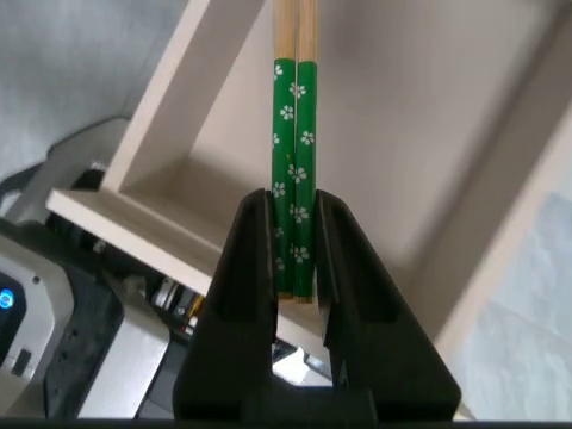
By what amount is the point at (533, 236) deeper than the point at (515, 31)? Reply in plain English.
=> By about 33.9 cm.
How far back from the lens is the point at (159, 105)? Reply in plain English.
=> The depth is 35.2 cm.
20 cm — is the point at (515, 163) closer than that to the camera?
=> No
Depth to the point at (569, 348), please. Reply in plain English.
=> The camera is 85.0 cm from the point at (569, 348).
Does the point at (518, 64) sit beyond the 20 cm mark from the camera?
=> Yes
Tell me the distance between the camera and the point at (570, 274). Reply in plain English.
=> Looks like 81.6 cm.
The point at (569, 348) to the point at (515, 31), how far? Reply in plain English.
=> Somewhere around 70.0 cm.
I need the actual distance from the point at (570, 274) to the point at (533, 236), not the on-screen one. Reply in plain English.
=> They're about 10.5 cm apart.
